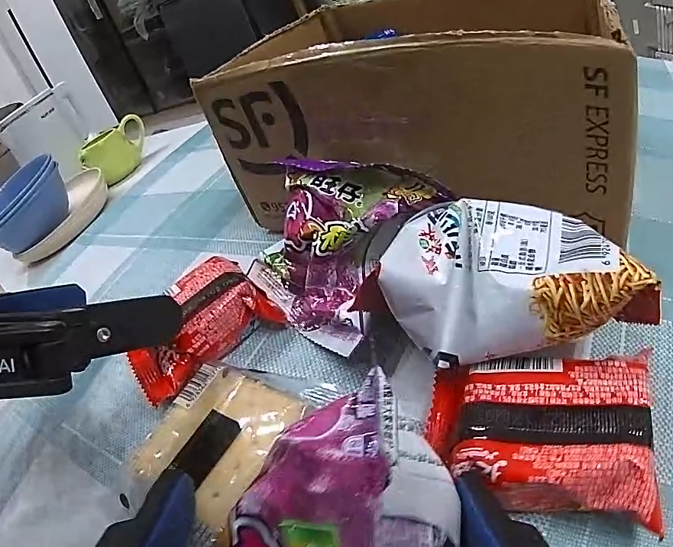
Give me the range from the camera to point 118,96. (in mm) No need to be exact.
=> 2552 mm from the camera.
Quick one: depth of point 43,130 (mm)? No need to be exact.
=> It's about 759 mm away.
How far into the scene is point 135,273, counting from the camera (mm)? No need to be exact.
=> 316 mm, roughly.
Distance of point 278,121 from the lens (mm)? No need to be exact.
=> About 210 mm.
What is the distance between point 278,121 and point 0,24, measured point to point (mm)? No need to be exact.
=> Estimated: 3512 mm.
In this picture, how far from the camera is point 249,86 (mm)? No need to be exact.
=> Roughly 203 mm from the viewpoint.
